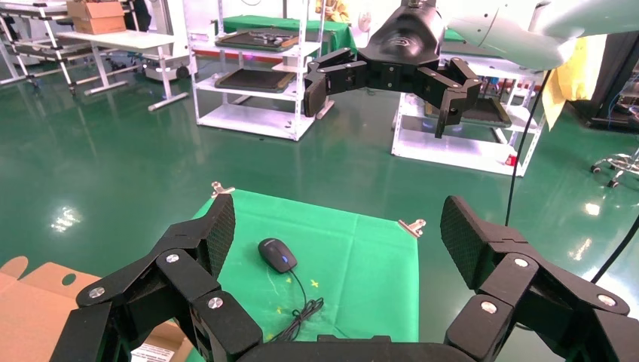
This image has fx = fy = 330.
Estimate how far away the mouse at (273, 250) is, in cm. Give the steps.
Real size: about 9.3 cm
Endpoints: (264, 239), (288, 269)
Size in the image = sqrt((288 - 264)^2 + (269 - 239)^2) = 38 px
Depth = focal length * real size / size in the image = 330 * 9.3 / 38 = 80.8 cm
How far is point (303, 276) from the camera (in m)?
0.75
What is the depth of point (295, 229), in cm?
88.9
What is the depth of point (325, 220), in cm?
93.1
